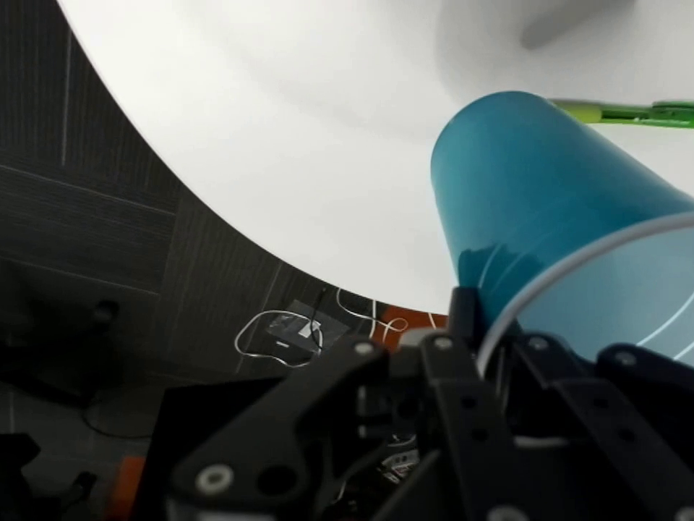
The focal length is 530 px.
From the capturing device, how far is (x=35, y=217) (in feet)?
4.082

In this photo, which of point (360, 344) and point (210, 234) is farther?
point (210, 234)

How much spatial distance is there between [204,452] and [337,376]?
3.1cm

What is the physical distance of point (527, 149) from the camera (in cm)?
17.1

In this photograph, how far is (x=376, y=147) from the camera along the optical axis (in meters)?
0.343

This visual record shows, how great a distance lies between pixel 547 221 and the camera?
14.0cm

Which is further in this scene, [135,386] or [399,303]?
[135,386]

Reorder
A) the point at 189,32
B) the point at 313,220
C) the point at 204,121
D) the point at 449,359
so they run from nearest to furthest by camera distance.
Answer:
the point at 449,359, the point at 189,32, the point at 204,121, the point at 313,220

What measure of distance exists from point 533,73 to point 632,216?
21.5 centimetres

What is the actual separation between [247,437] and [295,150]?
0.268m

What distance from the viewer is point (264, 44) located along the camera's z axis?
297 millimetres

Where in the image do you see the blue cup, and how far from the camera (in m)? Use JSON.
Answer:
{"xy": [577, 195], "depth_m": 0.142}

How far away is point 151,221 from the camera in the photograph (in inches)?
49.92

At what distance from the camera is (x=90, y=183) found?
1.191 m

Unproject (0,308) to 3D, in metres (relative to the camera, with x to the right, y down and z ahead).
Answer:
(-0.902, 0.125, 1.430)

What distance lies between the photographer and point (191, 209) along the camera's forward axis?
49.26 inches

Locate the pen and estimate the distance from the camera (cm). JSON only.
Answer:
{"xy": [650, 115], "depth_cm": 32.4}

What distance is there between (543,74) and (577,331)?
183 millimetres

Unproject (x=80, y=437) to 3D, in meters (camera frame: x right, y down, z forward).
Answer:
(-0.906, 0.603, 1.855)
